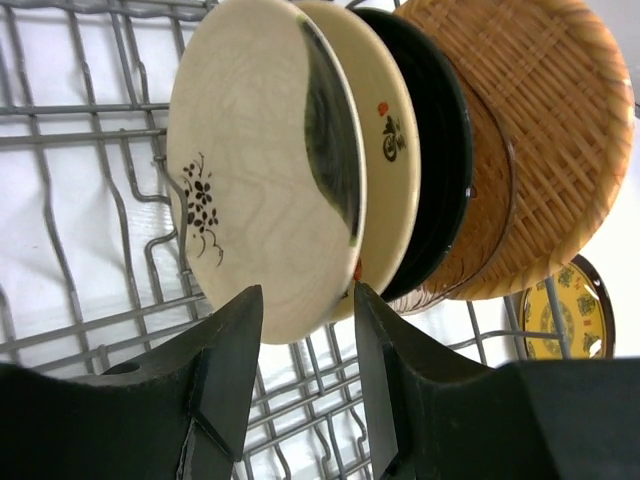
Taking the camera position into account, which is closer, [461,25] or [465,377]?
[465,377]

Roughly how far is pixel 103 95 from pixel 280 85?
0.13 meters

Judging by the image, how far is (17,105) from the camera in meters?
0.20

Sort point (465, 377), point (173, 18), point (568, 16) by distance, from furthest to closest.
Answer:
point (173, 18) > point (568, 16) > point (465, 377)

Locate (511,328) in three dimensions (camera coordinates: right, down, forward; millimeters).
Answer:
(174, 78, 360)

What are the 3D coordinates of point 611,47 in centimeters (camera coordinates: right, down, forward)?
(12.0, -8.1, 16.1)

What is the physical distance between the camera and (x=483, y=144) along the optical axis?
0.534 ft

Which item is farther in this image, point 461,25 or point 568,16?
point 461,25

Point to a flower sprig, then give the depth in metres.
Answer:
(202,197), 0.208 metres

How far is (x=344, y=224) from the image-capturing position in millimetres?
138

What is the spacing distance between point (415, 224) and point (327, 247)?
0.04 meters

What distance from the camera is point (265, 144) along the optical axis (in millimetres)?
166

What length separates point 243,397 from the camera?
0.11 meters

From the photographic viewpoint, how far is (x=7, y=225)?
196mm

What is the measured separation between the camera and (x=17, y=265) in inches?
7.71

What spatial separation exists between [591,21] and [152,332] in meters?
0.26

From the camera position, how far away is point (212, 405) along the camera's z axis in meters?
0.08

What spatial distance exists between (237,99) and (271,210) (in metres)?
0.05
